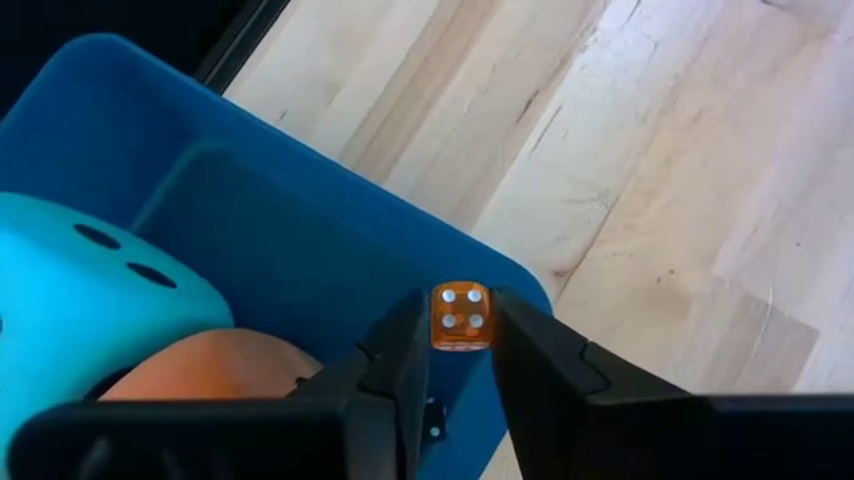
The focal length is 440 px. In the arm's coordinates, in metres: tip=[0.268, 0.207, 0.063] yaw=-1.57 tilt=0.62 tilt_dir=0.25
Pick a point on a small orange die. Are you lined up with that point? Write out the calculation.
Small orange die: at (461, 316)
Going straight down, the gripper lands at: (466, 311)
Offset right in the picture ≈ -0.001 m
Offset up in the picture ≈ -0.002 m
Picture right, in the arm's axes = (cos(yaw), sin(yaw)) = (cos(-1.57), sin(-1.57)) = (0.001, -1.000)
Picture up, in the arm's axes = (-sin(yaw), cos(yaw)) = (1.000, 0.001)
Move = offset right * picture right + offset up * picture up = -0.001 * (0.001, -1.000) + (-0.002) * (1.000, 0.001) = (-0.002, 0.001) m
New position = tip + move = (0.268, 0.207) + (-0.002, 0.001) = (0.266, 0.208) m
Length of the move = sqrt((-0.002)^2 + 0.001^2) = 0.002 m
Lined up (within 0.02 m)? 0.002 < 0.02, so yes
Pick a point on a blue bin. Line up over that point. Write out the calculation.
Blue bin: at (267, 227)
Going straight down, the gripper lands at: (466, 311)
Offset right in the picture ≈ -0.094 m
Offset up in the picture ≈ 0.043 m
Picture right, in the arm's axes = (cos(yaw), sin(yaw)) = (cos(-1.57), sin(-1.57)) = (0.001, -1.000)
Picture up, in the arm's axes = (-sin(yaw), cos(yaw)) = (1.000, 0.001)
Move = offset right * picture right + offset up * picture up = -0.094 * (0.001, -1.000) + 0.043 * (1.000, 0.001) = (0.043, 0.094) m
New position = tip + move = (0.268, 0.207) + (0.043, 0.094) = (0.311, 0.301) m
Length of the move = sqrt(0.043^2 + 0.094^2) = 0.103 m
Lined up before moving (within 0.02 m)? 0.103 >= 0.02, so no
